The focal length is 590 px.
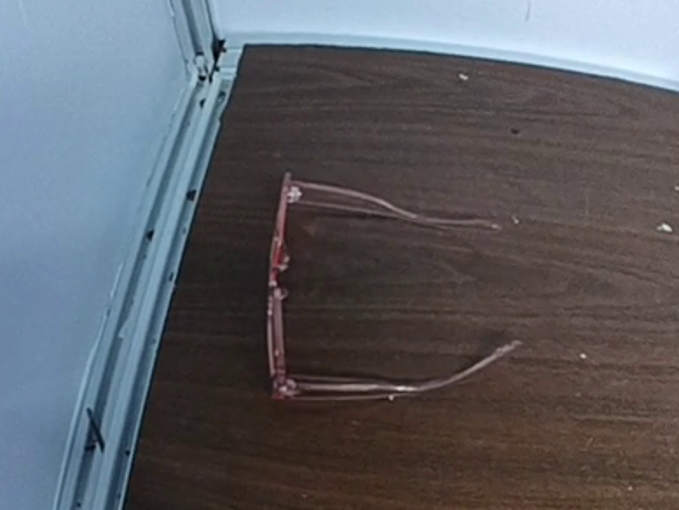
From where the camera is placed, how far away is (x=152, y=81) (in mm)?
483

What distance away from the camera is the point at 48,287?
1.114 feet

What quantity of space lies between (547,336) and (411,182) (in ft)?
0.492

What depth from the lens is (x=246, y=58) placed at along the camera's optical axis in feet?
1.708

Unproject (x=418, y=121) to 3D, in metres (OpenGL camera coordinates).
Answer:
(0.064, 0.109, -0.470)

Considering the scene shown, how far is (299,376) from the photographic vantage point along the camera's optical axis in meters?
0.353

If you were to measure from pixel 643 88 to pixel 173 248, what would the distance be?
1.479 feet

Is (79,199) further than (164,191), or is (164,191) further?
(164,191)

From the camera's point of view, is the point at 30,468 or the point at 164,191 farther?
the point at 164,191

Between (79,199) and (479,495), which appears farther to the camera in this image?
(79,199)

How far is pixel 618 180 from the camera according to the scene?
43.9 cm

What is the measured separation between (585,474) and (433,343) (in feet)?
0.413

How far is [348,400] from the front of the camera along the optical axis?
13.53 inches

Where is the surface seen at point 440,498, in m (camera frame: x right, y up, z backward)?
(0.059, -0.137, -0.311)

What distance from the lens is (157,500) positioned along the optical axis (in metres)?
0.310

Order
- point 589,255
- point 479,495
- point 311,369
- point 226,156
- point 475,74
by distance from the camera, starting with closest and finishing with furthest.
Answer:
1. point 479,495
2. point 311,369
3. point 589,255
4. point 226,156
5. point 475,74

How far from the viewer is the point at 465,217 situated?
1.367ft

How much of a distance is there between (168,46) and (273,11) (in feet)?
0.349

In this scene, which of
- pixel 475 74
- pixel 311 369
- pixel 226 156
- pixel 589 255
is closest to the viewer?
pixel 311 369

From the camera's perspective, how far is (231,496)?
312 mm

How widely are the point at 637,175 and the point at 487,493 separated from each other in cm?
29.0

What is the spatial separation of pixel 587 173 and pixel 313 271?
0.235 m

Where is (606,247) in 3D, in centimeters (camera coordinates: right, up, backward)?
(19.6, 0.9, -40.4)
